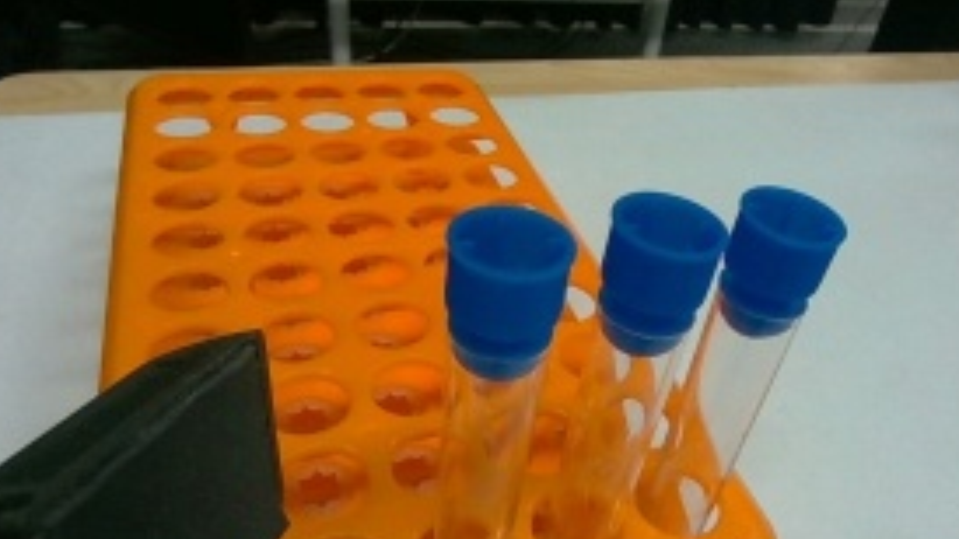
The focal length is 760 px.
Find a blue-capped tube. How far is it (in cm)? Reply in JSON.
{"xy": [792, 229], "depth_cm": 11.5}
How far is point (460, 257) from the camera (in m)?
0.091
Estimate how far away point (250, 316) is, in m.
0.183
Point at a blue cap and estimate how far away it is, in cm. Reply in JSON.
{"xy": [512, 250], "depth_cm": 9.7}
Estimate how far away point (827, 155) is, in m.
0.417
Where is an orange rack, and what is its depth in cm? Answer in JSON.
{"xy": [302, 173], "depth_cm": 23.5}
